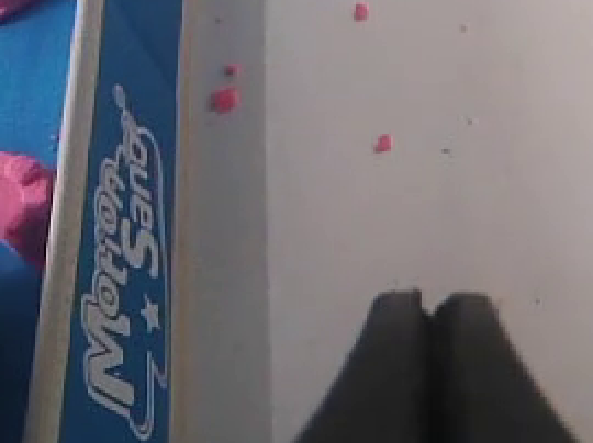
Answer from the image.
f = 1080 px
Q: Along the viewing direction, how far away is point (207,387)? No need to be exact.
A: Approx. 15 inches.
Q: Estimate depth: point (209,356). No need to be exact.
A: Approx. 15 inches.
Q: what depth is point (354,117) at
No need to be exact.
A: Approx. 17 inches.
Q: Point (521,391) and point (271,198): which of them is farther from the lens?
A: Point (271,198).
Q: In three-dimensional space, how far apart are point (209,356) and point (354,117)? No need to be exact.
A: Approx. 4 inches.
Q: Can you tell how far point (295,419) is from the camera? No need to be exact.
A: Approx. 15 inches.
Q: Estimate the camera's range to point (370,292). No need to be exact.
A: Approx. 15 inches.
